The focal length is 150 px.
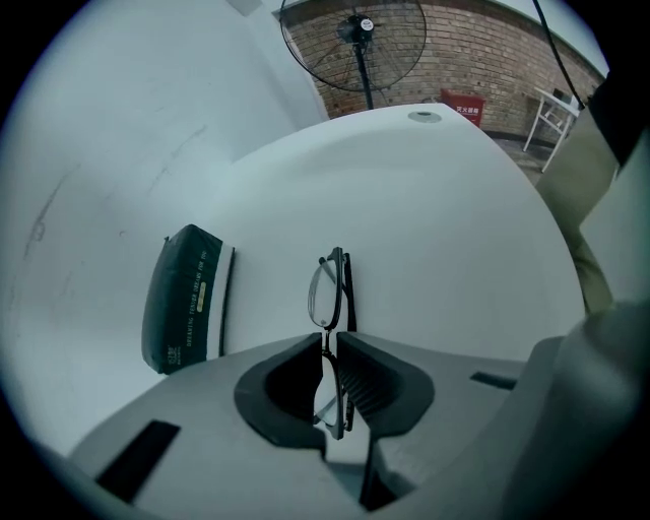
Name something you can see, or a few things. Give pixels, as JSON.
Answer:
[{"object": "glasses", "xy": [338, 289]}]

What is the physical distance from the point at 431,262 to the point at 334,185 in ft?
0.510

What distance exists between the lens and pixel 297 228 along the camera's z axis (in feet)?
0.630

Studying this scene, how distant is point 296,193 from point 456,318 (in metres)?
0.245

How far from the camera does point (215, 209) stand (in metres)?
0.295

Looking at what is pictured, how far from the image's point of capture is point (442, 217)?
13.7 cm

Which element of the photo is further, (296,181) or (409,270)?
(296,181)

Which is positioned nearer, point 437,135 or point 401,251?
point 401,251

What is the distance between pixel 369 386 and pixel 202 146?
0.548 meters

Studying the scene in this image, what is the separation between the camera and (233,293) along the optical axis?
7.25 inches

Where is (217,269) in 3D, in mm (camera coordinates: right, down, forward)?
(-136, 15, 169)

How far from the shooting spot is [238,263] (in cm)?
20.0

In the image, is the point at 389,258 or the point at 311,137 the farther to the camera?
the point at 311,137

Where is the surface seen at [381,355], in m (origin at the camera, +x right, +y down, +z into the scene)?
(0.028, 0.050, 0.067)

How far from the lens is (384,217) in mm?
160

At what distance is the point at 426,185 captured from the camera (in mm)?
158

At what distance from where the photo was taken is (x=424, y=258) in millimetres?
128

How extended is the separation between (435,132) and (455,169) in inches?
3.93
